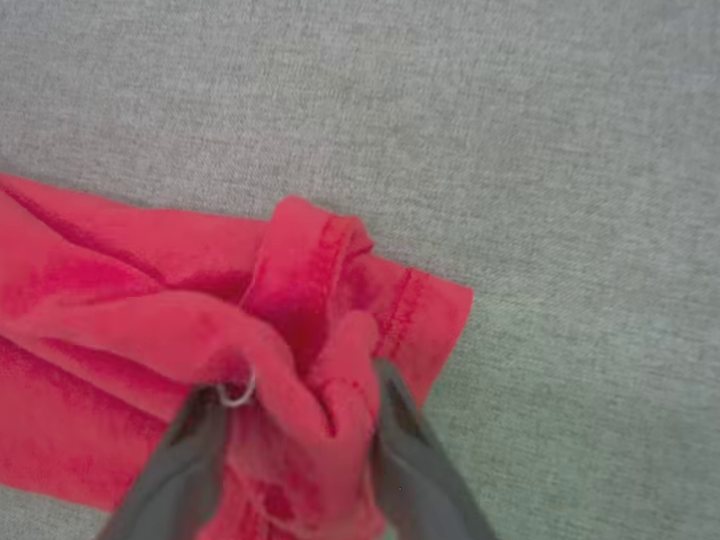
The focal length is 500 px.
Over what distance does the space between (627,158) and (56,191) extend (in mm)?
168

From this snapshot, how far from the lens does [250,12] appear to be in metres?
0.158

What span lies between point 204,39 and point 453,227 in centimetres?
9.9

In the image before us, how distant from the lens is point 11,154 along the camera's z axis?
0.154 meters

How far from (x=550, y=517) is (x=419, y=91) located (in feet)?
0.399

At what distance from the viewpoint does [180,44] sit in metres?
0.157

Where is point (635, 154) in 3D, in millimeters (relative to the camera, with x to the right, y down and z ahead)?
(74, -31, 147)

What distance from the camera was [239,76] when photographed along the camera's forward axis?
15.4cm

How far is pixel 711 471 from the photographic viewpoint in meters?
0.133

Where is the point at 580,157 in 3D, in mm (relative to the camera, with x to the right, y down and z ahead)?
(60, -31, 147)

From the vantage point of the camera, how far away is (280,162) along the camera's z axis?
14.9 cm

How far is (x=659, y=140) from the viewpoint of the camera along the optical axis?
147 mm

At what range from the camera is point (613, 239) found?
5.62 inches

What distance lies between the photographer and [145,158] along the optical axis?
0.495ft

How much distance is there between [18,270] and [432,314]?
0.381 ft

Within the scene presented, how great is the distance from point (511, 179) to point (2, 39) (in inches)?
7.04

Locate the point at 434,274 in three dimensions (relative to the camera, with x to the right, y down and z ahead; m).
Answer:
(0.020, 0.001, 0.143)

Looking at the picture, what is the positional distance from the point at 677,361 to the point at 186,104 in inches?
6.13
